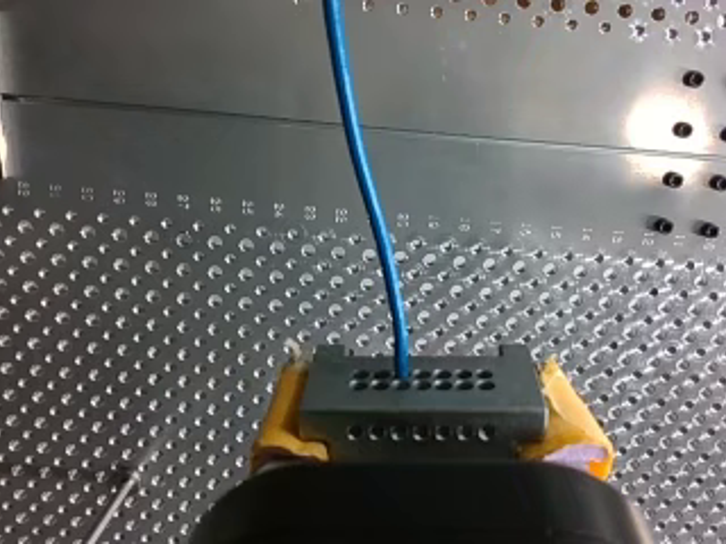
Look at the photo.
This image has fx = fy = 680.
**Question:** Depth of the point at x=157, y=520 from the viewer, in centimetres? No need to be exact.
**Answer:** 51cm

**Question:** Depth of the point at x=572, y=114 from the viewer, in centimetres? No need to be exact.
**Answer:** 41cm

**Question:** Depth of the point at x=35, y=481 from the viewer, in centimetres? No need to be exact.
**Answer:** 51cm

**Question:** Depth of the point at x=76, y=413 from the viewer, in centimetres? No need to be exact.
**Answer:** 49cm

